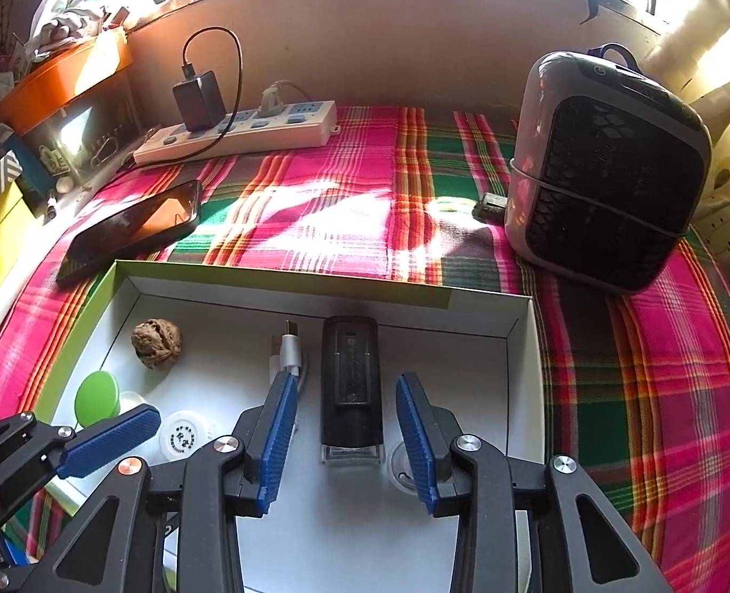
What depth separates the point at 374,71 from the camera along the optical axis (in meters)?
0.357

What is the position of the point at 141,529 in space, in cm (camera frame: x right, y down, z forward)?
(-4.8, 5.2, 4.6)

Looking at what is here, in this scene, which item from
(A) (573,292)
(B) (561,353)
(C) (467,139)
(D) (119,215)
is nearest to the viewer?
(B) (561,353)

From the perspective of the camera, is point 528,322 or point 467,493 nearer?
point 467,493

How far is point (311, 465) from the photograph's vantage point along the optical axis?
0.422 feet

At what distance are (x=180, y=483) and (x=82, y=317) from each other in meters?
0.149

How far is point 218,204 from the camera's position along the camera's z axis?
24.8 cm

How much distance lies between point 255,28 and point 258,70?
69mm

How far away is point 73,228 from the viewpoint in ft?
0.879

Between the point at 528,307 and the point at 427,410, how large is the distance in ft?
0.233

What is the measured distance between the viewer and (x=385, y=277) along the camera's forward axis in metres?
0.191

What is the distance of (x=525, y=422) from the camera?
115 mm

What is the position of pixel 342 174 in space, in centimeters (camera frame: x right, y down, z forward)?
(-1.8, -10.2, 26.1)

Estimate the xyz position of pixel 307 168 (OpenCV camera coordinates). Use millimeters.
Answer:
(-50, -113, 271)

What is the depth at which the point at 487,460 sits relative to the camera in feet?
0.235

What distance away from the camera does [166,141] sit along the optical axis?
0.305 metres

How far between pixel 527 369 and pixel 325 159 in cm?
24.8

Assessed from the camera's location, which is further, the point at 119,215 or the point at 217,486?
the point at 119,215

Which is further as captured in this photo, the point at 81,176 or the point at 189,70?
the point at 81,176

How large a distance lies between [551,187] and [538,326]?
76 millimetres

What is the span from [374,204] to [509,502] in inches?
8.32

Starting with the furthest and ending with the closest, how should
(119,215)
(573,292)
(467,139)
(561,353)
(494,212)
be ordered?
(467,139), (119,215), (494,212), (573,292), (561,353)

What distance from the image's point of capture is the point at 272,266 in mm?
199
